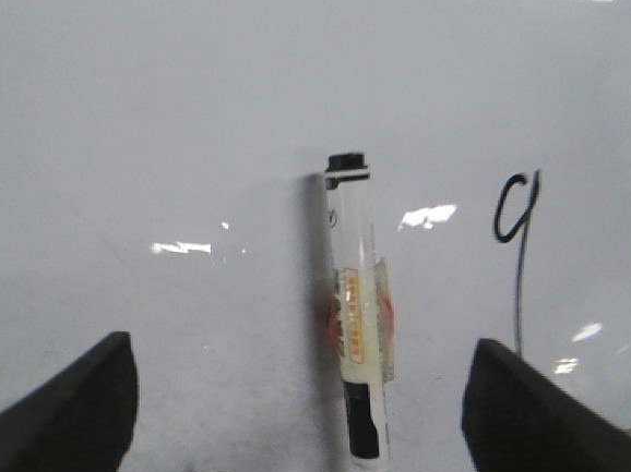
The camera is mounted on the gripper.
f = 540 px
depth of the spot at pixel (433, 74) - 23.0 cm
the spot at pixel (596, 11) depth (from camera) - 27.6 cm
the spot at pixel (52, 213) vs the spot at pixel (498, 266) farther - the spot at pixel (498, 266)
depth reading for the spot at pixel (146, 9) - 17.3 cm
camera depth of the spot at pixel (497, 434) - 10.0 cm
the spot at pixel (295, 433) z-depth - 21.8 cm
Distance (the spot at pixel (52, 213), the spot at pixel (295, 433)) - 12.4 cm
